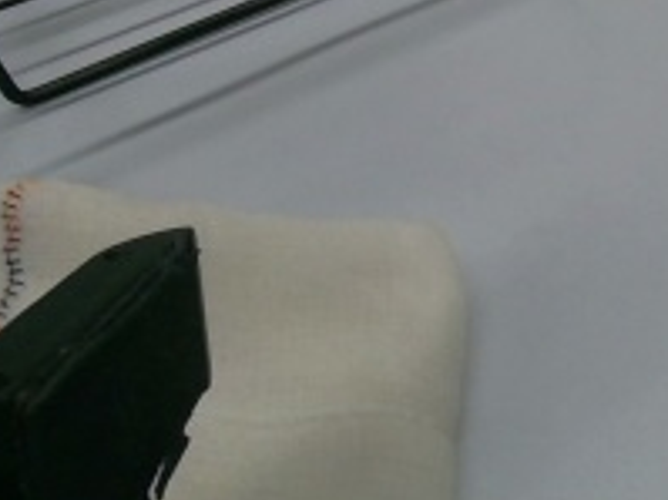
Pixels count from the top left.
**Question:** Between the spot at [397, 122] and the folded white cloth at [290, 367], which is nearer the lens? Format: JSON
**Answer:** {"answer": "folded white cloth at [290, 367]"}

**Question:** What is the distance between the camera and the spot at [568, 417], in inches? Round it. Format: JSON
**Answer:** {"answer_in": 6}

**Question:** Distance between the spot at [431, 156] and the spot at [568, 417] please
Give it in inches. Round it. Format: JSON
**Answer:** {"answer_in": 3}

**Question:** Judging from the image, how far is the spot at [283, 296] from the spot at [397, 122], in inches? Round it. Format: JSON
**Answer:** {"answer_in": 3}

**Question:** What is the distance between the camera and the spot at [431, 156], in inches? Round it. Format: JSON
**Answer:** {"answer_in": 8}

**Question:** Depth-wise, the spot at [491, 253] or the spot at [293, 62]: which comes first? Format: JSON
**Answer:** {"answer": "spot at [491, 253]"}

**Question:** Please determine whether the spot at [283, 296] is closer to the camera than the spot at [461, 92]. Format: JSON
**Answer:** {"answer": true}

